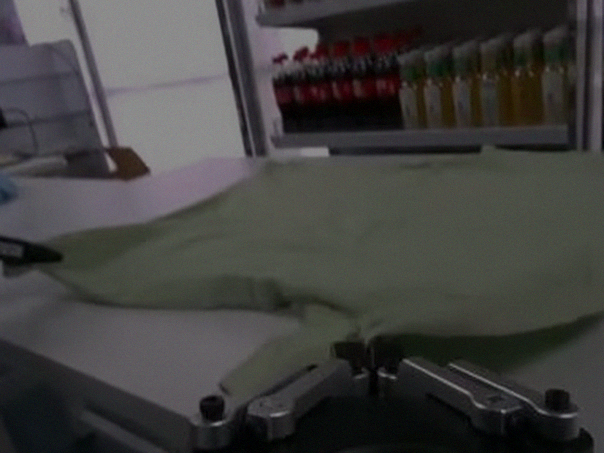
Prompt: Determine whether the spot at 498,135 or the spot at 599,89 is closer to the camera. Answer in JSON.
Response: {"result": "spot at 599,89"}

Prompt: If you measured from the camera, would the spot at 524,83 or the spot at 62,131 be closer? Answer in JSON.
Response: {"result": "spot at 524,83"}

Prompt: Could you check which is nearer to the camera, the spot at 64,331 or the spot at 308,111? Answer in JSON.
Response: {"result": "spot at 64,331"}

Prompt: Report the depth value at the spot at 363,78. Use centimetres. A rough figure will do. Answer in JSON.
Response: {"result_cm": 139}

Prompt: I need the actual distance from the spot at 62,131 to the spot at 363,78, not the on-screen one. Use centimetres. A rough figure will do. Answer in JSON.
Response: {"result_cm": 238}

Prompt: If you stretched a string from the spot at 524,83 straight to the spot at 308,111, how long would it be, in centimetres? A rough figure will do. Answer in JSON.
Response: {"result_cm": 64}

